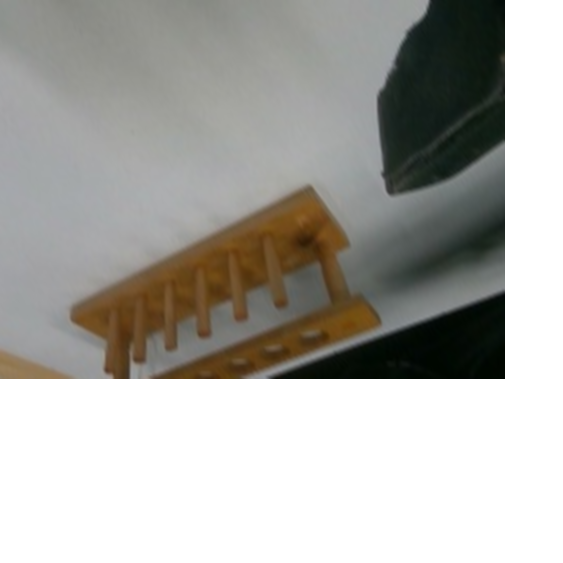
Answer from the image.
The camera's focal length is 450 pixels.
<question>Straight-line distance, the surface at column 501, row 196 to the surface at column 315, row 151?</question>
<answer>168 millimeters</answer>
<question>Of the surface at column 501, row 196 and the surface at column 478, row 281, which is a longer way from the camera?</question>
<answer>The surface at column 478, row 281</answer>
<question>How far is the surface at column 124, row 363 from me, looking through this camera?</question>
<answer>378 millimeters</answer>
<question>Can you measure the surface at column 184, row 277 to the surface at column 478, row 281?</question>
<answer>293 millimeters</answer>
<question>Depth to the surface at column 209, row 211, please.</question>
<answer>329 millimeters</answer>
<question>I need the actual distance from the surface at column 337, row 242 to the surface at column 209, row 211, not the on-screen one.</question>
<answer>102 millimeters</answer>
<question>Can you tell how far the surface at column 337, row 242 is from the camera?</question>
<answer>352 millimeters</answer>
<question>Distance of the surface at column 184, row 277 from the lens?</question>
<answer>356 millimeters</answer>
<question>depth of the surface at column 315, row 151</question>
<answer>305 millimeters</answer>
